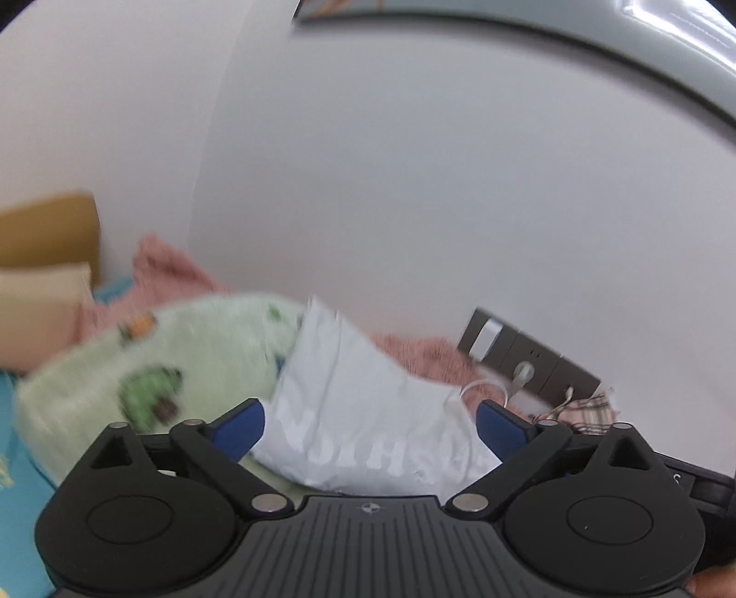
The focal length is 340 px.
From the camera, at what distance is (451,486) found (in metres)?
0.310

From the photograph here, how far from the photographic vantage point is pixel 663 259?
0.389m

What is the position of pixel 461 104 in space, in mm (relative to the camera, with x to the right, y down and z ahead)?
(150, -375, 501)

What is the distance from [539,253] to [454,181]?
189 millimetres

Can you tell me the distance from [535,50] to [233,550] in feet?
2.261

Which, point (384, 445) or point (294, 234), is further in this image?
point (294, 234)

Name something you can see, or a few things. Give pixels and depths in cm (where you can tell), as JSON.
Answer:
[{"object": "mustard cushion", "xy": [46, 230]}, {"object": "folded white garment", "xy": [368, 414], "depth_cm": 35.5}, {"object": "light green blanket", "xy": [184, 350], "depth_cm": 36.5}]

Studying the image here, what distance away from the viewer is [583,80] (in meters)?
0.382

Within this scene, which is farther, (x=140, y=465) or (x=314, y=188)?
(x=314, y=188)

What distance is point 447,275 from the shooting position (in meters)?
0.591

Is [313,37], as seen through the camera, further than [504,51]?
Yes

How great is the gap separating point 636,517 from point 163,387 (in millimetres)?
401

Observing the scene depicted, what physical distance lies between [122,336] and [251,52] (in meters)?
0.834

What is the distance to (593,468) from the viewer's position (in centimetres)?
6.3

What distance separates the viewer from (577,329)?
1.619 feet

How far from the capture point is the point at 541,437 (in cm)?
8.4

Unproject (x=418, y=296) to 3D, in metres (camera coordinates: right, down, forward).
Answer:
(0.080, -0.040, 0.630)

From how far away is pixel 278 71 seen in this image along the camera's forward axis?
2.190 feet
